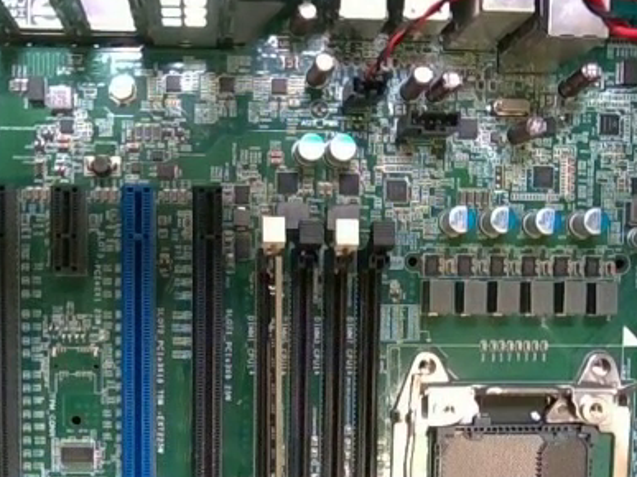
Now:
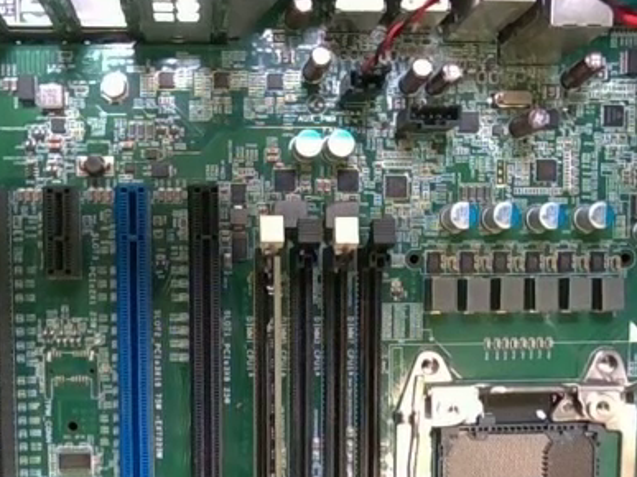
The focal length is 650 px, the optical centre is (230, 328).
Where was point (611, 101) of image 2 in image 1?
[607, 110]
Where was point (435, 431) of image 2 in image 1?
[431, 431]
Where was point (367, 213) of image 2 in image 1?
[368, 215]
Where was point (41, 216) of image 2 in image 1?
[49, 214]
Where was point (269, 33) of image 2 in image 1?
[273, 39]
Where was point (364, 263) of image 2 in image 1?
[364, 265]
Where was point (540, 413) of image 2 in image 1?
[535, 414]
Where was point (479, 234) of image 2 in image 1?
[477, 238]
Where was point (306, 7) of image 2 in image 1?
[311, 14]
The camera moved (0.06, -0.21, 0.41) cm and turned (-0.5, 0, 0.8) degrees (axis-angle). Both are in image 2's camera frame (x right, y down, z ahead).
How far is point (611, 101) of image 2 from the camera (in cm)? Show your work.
Match in image 1: (607, 110)
Lens distortion: small
Without the rotation = (607, 110) rotated by (0.5, 0, -0.8) degrees = (605, 98)
Shift in x = 605 - 611 = -6 px, too small to triangulate
Depth by eye ≈ 19.8 cm
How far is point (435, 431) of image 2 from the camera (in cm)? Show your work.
Match in image 1: (431, 431)
Lens distortion: small
Without the rotation = (431, 431) rotated by (0.5, 0, -0.8) degrees = (432, 422)
Shift in y = 422 - 431 = -9 px, too small to triangulate
Depth by eye ≈ 20.1 cm
